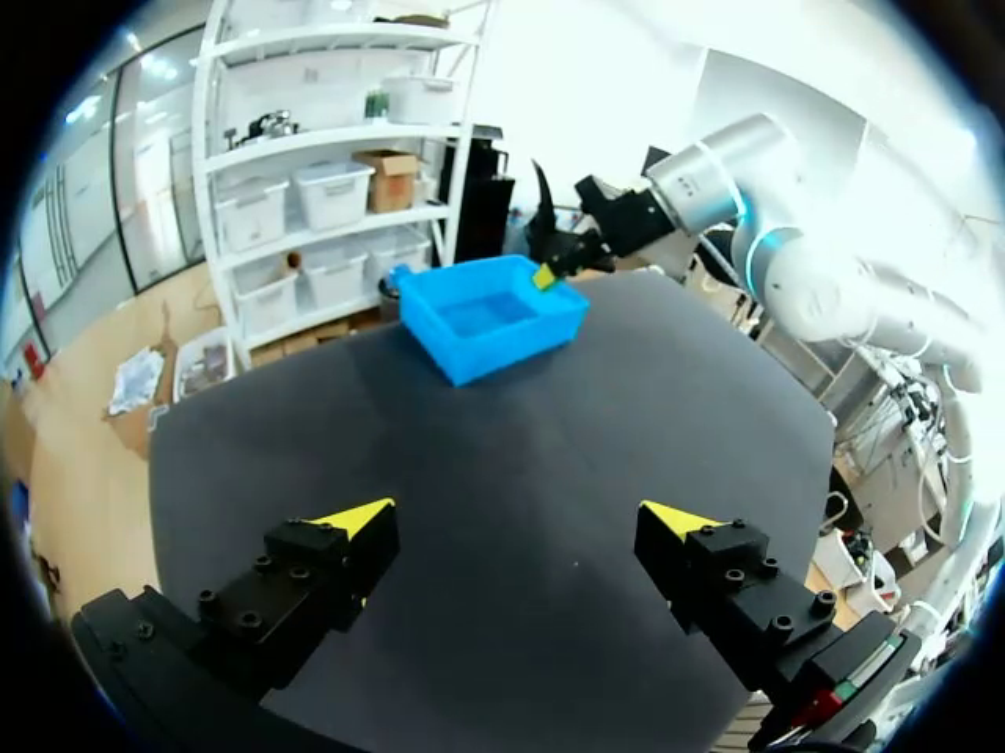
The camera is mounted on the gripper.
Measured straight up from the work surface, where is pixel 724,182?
31 centimeters

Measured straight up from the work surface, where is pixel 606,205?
23 centimeters

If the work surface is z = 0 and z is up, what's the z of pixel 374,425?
0 centimeters

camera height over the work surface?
29 centimeters

